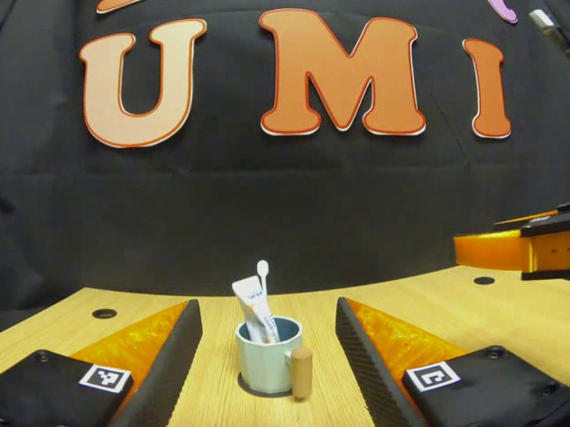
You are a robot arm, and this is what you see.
Which of the two, the surface at (127, 370) or the pale blue cup at (263, 368), is further from the camera? Answer: pale blue cup at (263, 368)
Which of the two, the surface at (241, 122) or the wooden handle at (302, 374), is further from the camera? Answer: surface at (241, 122)
Which of the two, the surface at (445, 95) or the surface at (328, 16), is further from the camera? Answer: surface at (445, 95)
Distance, the pale blue cup at (263, 368) to the surface at (459, 52)? Measure in millimeters. Number only. Answer: 907
